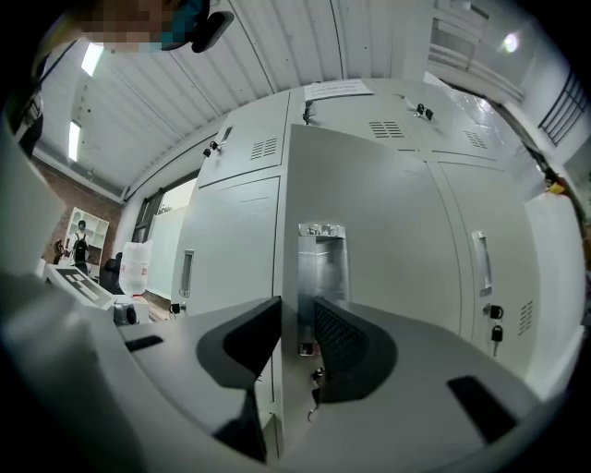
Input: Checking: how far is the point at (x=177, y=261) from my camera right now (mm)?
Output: About 288 millimetres.
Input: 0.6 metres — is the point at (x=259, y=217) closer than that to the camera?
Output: Yes.
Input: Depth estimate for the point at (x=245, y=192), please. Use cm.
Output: About 28.5 centimetres.
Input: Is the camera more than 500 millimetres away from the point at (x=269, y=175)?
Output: No.
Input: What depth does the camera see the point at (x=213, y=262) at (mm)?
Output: About 254 millimetres.
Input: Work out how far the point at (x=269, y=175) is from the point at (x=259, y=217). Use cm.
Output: About 9.5 centimetres.
